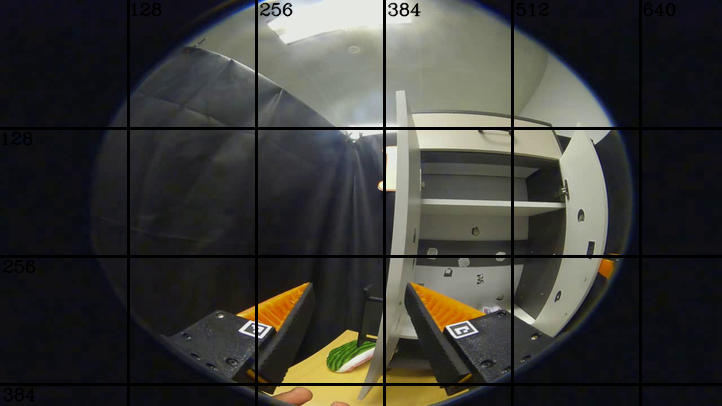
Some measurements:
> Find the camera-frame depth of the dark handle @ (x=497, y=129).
Around 0.355 m
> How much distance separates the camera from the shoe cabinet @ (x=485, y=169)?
Around 0.499 m
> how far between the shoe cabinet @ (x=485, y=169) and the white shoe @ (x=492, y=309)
Around 0.627 m
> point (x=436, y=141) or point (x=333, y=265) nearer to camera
Point (x=436, y=141)
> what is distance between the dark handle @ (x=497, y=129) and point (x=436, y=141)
Around 0.198 m
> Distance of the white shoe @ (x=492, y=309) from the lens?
Around 0.466 m
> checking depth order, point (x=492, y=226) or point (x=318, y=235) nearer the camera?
Point (x=492, y=226)
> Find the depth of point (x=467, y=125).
Around 0.403 m
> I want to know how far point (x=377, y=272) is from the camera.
Around 0.933 m
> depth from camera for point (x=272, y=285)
Around 0.538 m
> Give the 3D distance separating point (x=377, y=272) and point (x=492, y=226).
Around 0.648 m
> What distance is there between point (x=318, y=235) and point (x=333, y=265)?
Around 0.215 m
